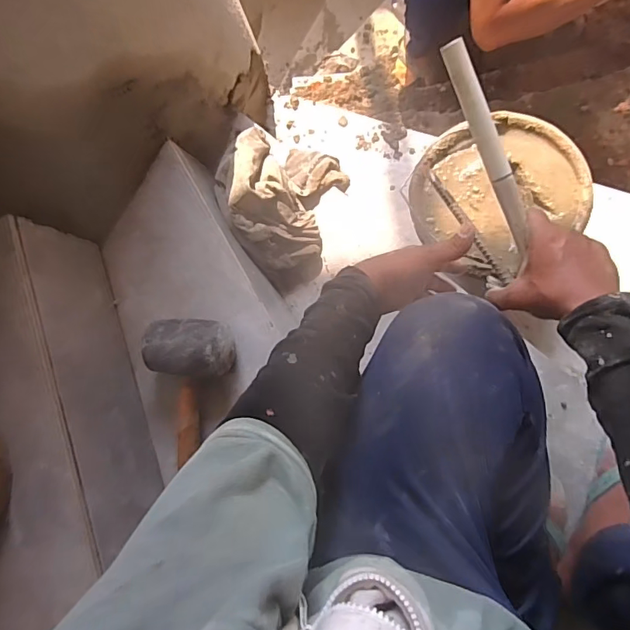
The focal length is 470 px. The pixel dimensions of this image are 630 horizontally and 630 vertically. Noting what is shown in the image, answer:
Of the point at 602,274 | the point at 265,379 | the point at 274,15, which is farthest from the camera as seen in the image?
the point at 274,15

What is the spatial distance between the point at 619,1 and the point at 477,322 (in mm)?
1302

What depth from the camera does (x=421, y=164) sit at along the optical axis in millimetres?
731

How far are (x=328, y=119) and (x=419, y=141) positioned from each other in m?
0.186

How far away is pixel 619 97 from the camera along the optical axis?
104.5cm

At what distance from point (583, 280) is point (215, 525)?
1.250 feet

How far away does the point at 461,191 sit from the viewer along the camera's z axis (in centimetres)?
72.4

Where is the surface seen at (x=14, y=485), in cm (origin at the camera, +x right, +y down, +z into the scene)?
(-29.9, 17.0, 46.7)

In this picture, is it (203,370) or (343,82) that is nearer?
(203,370)

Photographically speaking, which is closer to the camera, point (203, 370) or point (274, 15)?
point (203, 370)

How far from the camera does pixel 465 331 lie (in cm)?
43.2

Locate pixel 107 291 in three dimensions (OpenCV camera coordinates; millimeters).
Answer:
(-276, -32, 624)

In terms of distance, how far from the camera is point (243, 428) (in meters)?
0.357

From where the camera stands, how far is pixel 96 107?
531mm

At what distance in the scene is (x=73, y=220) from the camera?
0.588 metres

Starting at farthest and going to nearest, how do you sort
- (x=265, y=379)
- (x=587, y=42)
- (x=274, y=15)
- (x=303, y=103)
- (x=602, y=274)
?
(x=274, y=15) > (x=587, y=42) > (x=303, y=103) > (x=602, y=274) > (x=265, y=379)

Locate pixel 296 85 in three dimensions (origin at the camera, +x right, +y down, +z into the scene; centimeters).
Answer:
(-5.7, -71.0, 144.7)

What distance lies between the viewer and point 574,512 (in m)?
0.650

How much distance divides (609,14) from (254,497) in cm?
151.9

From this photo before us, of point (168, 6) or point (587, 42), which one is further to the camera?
point (587, 42)

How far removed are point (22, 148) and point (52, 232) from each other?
10.2 cm

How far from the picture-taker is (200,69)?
0.651 metres

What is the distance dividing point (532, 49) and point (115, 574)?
144.1 centimetres
